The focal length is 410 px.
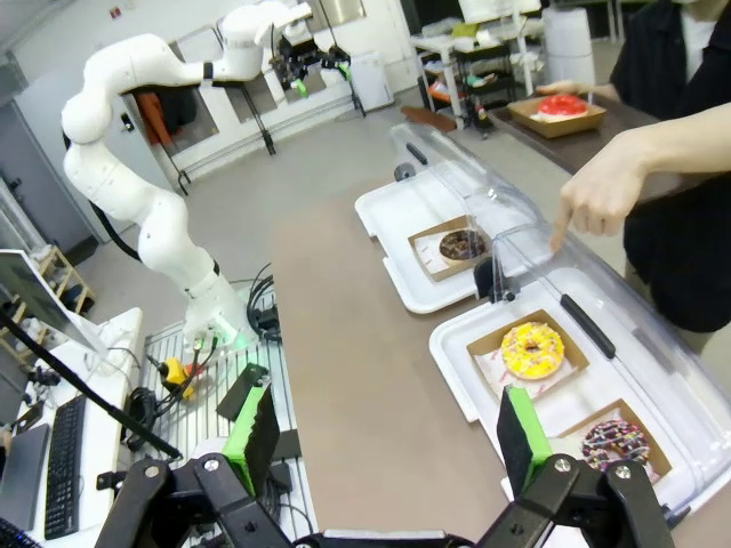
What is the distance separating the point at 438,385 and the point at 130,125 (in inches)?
147.02

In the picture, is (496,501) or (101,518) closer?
(496,501)

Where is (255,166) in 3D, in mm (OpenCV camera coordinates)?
(-1024, -1073, 3625)

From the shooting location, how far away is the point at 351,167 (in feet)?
9.871

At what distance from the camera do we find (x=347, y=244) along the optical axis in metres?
0.950

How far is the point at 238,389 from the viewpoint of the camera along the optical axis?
906 mm

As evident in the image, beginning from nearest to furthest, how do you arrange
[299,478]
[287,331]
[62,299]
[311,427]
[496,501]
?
[496,501] < [311,427] < [299,478] < [287,331] < [62,299]

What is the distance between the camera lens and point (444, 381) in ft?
2.053

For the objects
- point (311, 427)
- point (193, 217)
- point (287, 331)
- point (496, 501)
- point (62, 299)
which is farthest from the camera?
point (193, 217)

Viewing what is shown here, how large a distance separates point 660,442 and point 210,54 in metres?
4.029

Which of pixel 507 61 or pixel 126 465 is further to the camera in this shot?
pixel 507 61

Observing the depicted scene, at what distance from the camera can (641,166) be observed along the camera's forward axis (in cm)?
32.3

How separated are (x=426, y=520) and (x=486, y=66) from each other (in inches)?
125.67

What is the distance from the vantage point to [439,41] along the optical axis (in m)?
2.791

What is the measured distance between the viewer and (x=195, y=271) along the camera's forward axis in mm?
918

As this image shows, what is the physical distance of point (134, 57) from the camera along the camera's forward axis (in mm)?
667

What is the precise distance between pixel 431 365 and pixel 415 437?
0.126 metres

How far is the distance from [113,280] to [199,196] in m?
1.105

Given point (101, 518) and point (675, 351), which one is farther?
point (101, 518)

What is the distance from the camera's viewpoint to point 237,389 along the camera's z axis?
0.907m

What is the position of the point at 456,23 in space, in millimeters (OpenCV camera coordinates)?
(724, -2119, 2893)

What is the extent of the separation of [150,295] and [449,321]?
8.166ft

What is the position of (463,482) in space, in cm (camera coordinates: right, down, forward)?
(12.8, 26.6, 50.6)
